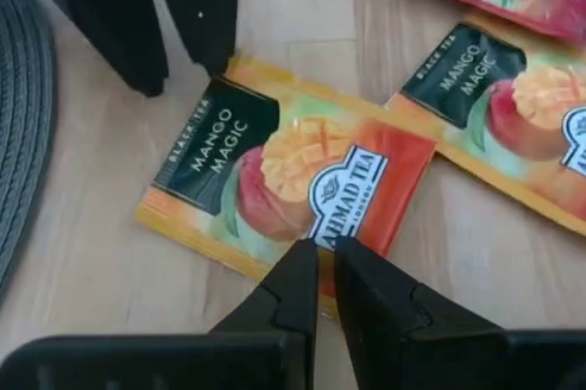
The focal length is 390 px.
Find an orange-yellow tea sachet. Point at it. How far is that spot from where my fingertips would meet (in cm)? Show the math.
Where the fingertips would meet: at (321, 247), depth: about 11.0 cm
Orange-yellow tea sachet: at (295, 165), depth: about 11.3 cm
Forward = object depth - fingertip depth = 11.3 - 11.0 = 0.3 cm
Right of the fingertips: about -0.7 cm
Down from the fingertips: about -2.3 cm
Distance = sqrt(forward^2 + right^2 + down^2) = sqrt(0.3^2 + (-0.7)^2 + (-2.3)^2) = 2.4 cm
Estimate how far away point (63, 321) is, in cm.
10.5
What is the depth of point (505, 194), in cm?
10.9
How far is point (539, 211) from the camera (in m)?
0.103
